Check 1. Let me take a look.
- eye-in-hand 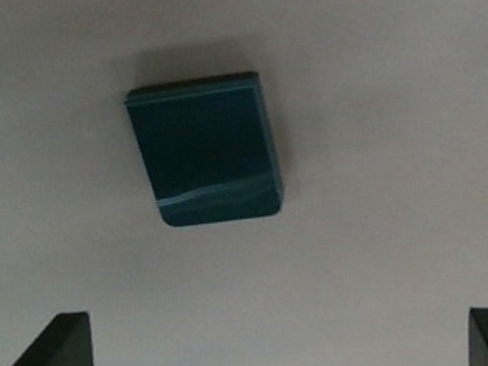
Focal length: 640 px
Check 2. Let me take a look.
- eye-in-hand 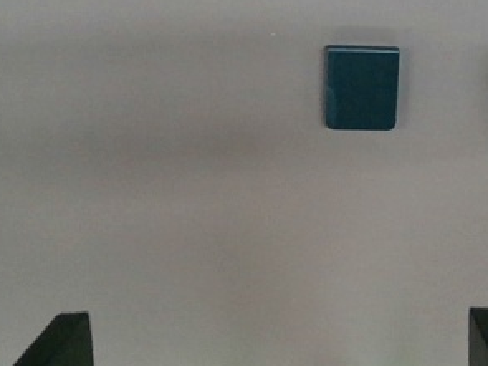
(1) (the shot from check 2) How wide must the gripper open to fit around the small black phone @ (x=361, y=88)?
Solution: 7.3 centimetres
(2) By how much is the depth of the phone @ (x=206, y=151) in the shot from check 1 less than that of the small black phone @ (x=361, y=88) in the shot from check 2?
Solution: 28.9 centimetres
